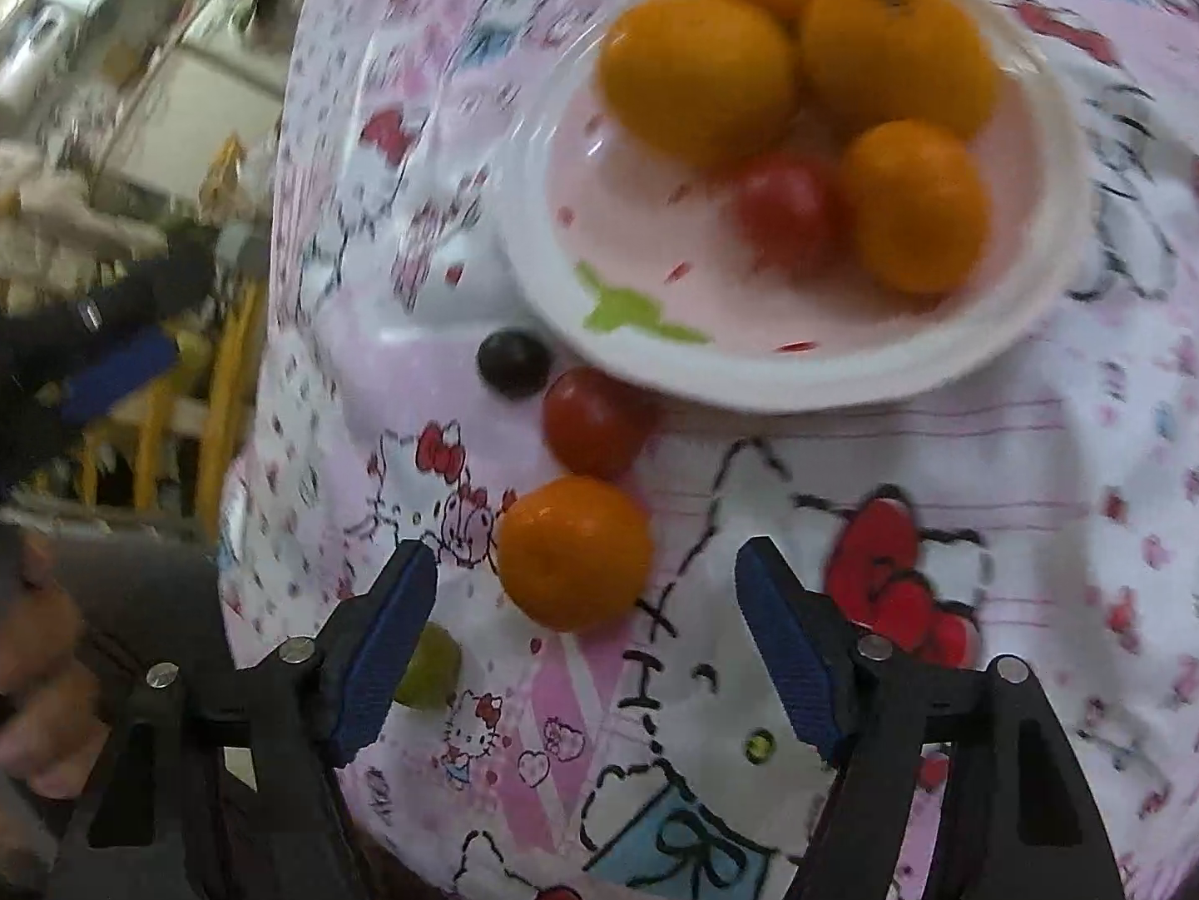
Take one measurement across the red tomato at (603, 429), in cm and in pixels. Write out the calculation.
Real size ≈ 3.1 cm
Edges: (543, 402), (642, 447)
Size in pixels = √((642 − 543)² + (447 − 402)²) = 109 px
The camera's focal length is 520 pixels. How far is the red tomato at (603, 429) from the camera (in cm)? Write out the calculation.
Depth = focal length × real size / size in pixels = 520 × 3.1 / 109 = 14.8 cm
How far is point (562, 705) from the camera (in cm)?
13.9
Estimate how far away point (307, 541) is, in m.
0.21
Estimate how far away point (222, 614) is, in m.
0.26
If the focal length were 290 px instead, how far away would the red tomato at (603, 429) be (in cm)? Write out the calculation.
Depth = focal length × real size / size in pixels = 290 × 3.1 / 109 = 8.2 cm
